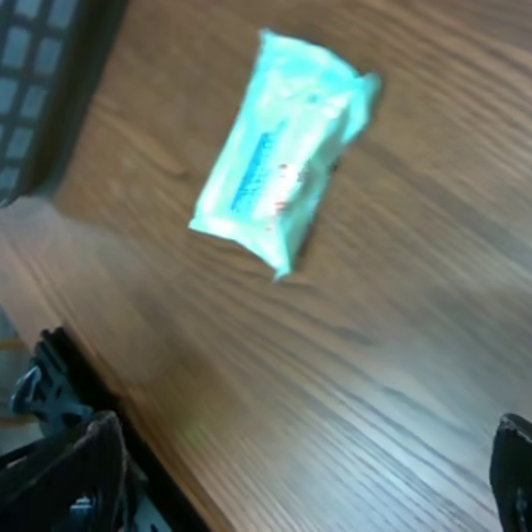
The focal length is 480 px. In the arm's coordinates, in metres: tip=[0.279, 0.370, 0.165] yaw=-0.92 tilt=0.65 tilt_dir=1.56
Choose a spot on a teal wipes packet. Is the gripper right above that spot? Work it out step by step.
Teal wipes packet: at (308, 96)
Going straight down, the gripper lands at: (482, 319)
Error right in the picture ≈ -0.087 m
Error up in the picture ≈ 0.117 m
Picture right, in the arm's axes = (cos(yaw), sin(yaw)) = (cos(-0.92), sin(-0.92)) = (0.606, -0.796)
Picture up, in the arm's axes = (-sin(yaw), cos(yaw)) = (0.796, 0.606)
Move = error right * picture right + error up * picture up = -0.087 * (0.606, -0.796) + 0.117 * (0.796, 0.606) = (0.040, 0.140) m
Goal = tip + move = (0.279, 0.370) + (0.040, 0.140) = (0.319, 0.510) m
Distance to move = sqrt(0.040^2 + 0.140^2) = 0.146 m
Lined up (within 0.02 m)? 0.146 >= 0.02, so no
